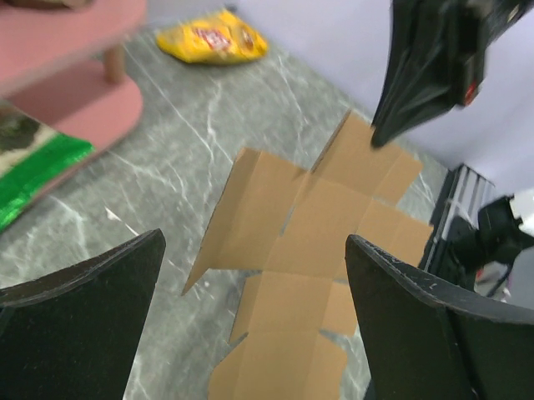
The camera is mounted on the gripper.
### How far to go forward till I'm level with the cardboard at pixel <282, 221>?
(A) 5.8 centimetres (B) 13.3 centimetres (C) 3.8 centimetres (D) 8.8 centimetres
(D)

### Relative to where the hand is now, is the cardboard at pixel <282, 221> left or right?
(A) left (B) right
(B)

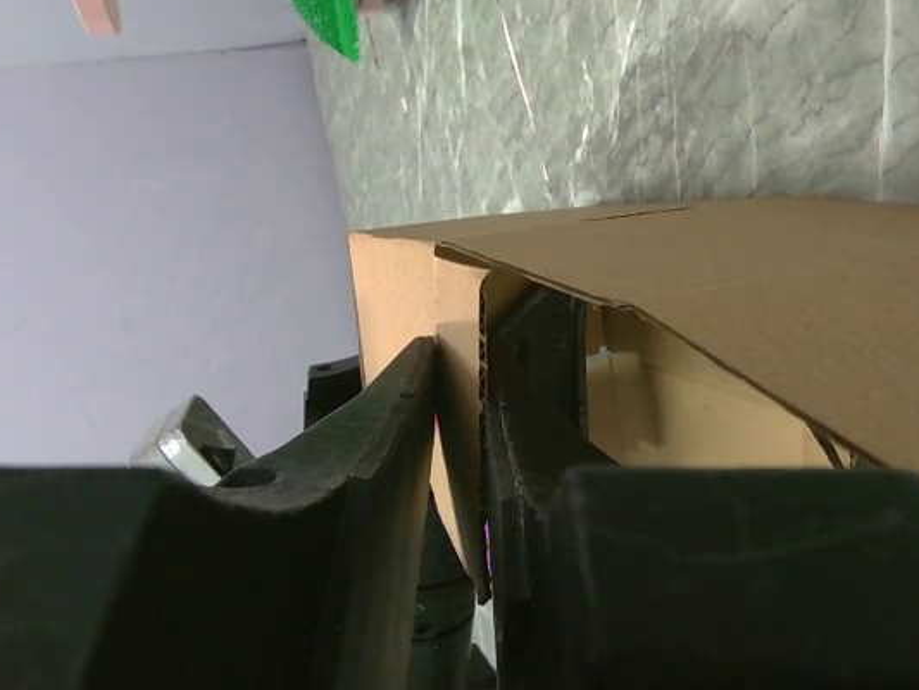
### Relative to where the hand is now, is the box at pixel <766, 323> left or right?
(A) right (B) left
(A)

